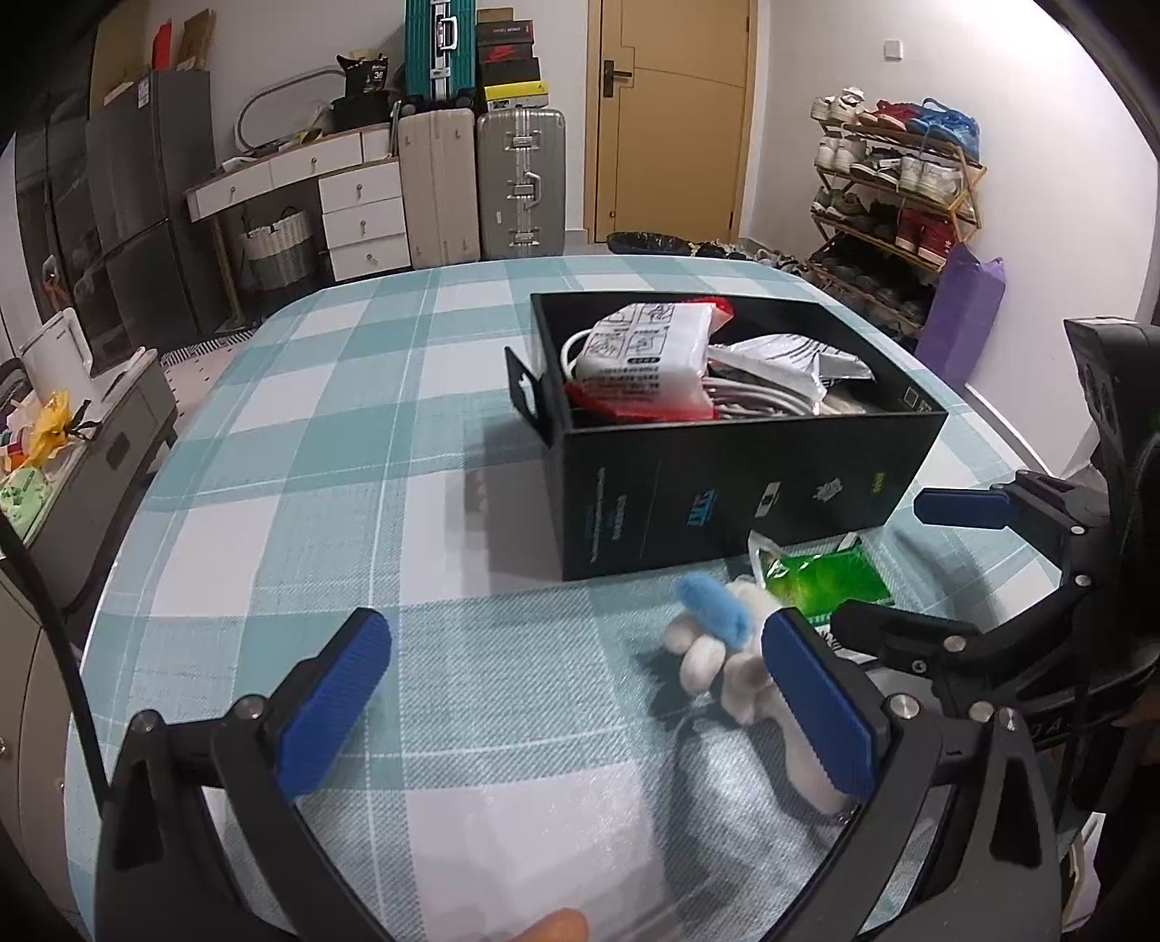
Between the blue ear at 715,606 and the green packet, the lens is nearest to the blue ear.
